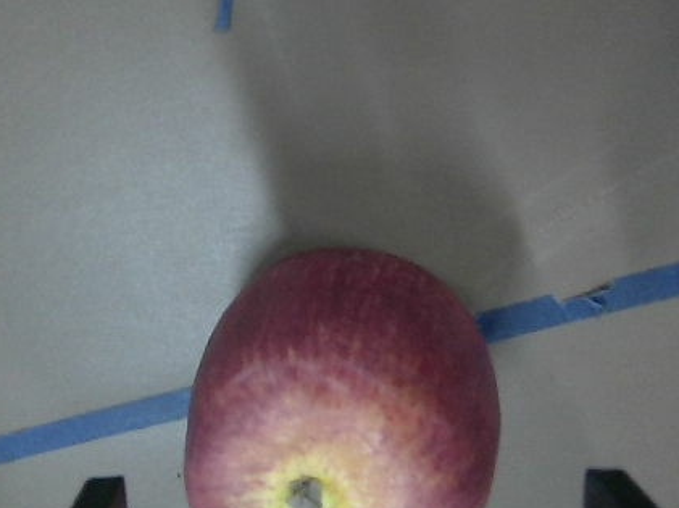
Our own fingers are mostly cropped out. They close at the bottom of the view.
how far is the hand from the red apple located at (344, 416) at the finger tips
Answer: 19 mm, roughly.
